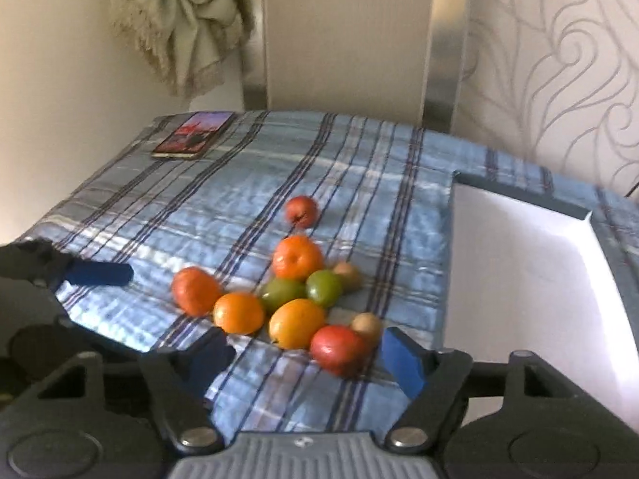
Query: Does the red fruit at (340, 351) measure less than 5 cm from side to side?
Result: yes
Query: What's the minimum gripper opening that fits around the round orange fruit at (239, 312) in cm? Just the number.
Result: 3.5
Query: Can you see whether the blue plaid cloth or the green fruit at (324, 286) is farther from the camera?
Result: blue plaid cloth
